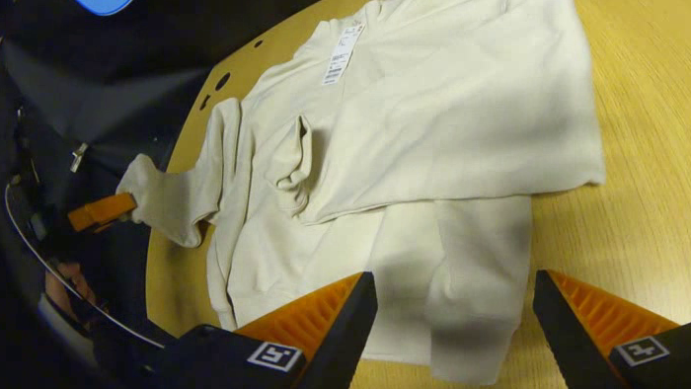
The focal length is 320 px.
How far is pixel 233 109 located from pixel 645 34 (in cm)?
56.5

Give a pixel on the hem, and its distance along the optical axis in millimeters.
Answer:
[462, 350], 161 millimeters

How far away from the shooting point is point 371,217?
0.837 ft

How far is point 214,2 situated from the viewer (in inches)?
21.89

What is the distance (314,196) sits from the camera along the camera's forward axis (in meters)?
0.311

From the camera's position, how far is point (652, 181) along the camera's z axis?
130mm

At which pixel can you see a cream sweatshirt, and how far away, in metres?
[428, 114], 0.248 metres

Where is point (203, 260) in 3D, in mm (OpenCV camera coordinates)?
(-226, 120, 449)

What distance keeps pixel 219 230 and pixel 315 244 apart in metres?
0.152

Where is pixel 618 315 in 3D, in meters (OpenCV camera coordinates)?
(0.091, 0.058, 0.077)

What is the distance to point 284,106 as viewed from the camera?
430 millimetres

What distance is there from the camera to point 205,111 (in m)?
0.669

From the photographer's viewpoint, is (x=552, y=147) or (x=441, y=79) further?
(x=441, y=79)

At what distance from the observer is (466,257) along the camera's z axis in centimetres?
17.8

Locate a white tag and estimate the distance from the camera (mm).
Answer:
(340,56), 399 mm

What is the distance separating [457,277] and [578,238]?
0.082 m

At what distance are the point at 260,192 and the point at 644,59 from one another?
1.423 feet

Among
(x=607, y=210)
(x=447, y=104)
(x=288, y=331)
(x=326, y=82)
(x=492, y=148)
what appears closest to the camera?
(x=288, y=331)

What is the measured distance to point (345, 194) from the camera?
10.95 inches

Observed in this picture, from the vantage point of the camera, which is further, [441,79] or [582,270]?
[441,79]
